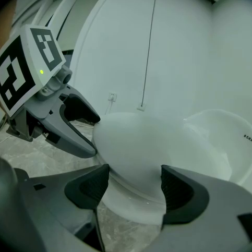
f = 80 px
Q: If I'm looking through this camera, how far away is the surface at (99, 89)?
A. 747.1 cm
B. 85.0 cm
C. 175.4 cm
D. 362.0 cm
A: B.
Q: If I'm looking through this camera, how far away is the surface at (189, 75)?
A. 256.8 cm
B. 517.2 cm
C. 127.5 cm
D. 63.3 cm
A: D.
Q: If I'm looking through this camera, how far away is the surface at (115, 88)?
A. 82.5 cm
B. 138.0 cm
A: A.
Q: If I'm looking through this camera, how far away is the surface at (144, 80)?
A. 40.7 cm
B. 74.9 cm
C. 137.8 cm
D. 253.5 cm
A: B.
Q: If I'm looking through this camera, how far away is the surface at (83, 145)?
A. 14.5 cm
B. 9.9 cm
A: B.
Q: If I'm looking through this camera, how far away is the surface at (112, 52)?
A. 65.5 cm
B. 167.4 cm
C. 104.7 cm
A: A.
